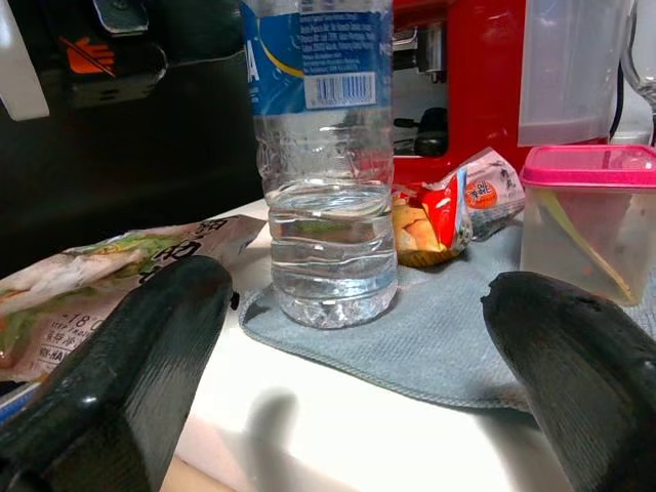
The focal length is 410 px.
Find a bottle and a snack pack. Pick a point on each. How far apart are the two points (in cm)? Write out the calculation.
Bottle: pixel (318, 53), depth ≈ 14.7 cm
Snack pack: pixel (59, 297), depth ≈ 19.0 cm
Offset in the image plane ≈ 15.2 cm
Depth offset = 19.0 - 14.7 = 4.3 cm
Distance = sqrt(offset in the image plane^2 + depth offset^2) = sqrt(15.2^2 + 4.3^2) = 15.8 cm
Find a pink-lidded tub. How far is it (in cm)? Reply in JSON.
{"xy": [588, 238], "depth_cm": 18.3}
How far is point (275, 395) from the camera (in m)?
0.154
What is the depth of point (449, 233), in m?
0.227
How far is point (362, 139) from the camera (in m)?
0.165
